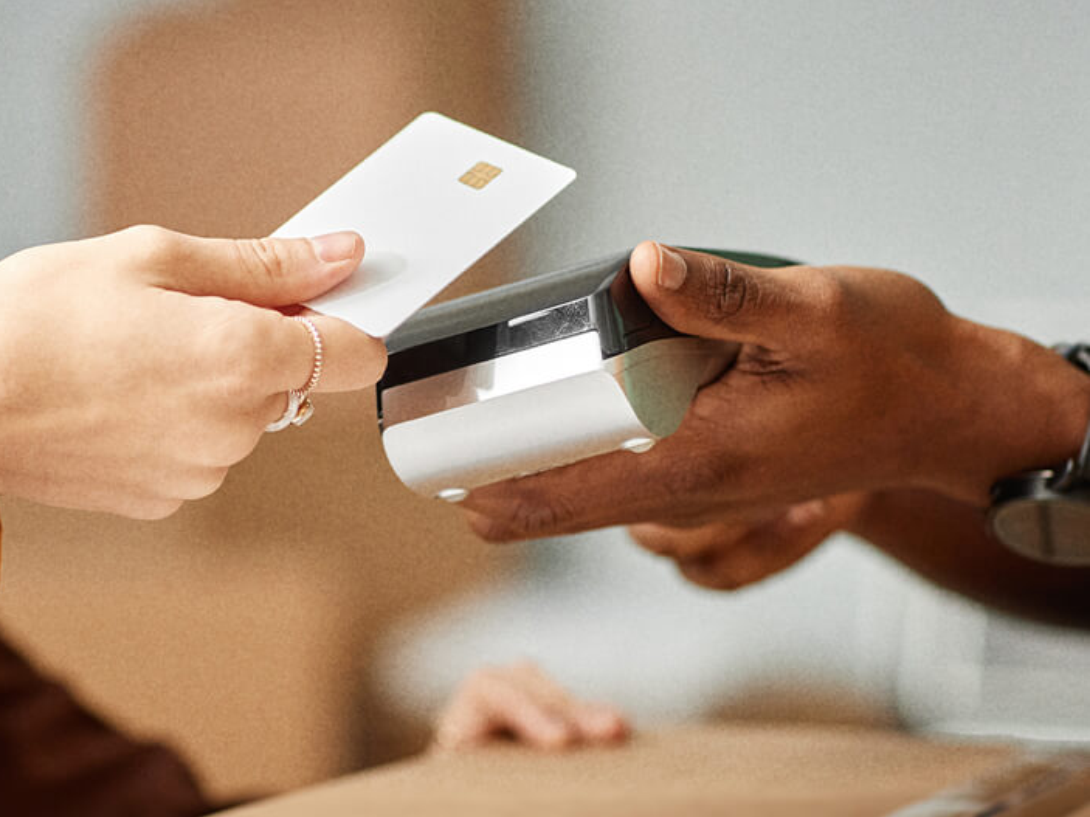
1. Can u tell how long the white credit card at (424, 214) is
(in metres) Reply in plain English.
Tip to tip, the white credit card at (424, 214) measures about 0.07 metres.
